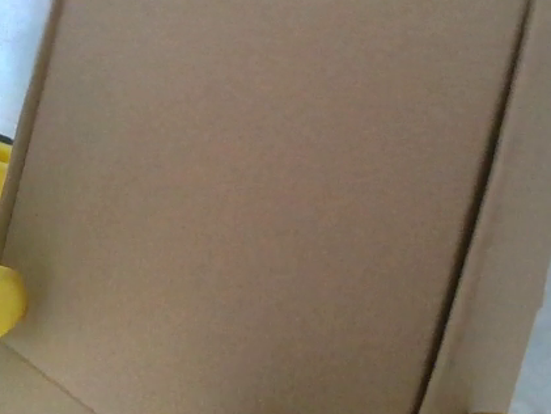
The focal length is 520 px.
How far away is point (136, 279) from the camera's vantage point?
4.91 inches

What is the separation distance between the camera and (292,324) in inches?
3.77

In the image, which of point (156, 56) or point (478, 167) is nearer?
point (478, 167)

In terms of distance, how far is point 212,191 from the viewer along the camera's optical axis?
116 mm

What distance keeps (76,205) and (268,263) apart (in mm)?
66

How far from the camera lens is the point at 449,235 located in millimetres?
81

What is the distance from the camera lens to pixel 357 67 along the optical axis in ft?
0.326

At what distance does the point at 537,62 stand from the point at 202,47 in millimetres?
76

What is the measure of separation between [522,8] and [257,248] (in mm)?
64

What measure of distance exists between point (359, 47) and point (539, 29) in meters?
0.032

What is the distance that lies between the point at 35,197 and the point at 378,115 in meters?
0.104

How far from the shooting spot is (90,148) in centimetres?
14.3

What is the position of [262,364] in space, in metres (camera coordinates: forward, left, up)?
(0.098, 0.003, -0.031)

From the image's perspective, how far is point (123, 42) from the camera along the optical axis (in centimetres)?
14.5

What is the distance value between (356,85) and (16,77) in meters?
0.307

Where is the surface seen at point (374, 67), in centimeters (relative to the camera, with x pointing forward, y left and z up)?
(9.7, -1.9, 2.6)

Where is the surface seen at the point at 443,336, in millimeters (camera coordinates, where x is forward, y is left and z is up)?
(78, -26, -20)

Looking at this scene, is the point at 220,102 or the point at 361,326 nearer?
the point at 361,326

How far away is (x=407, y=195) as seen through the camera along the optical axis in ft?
0.287

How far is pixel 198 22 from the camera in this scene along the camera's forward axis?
129 mm
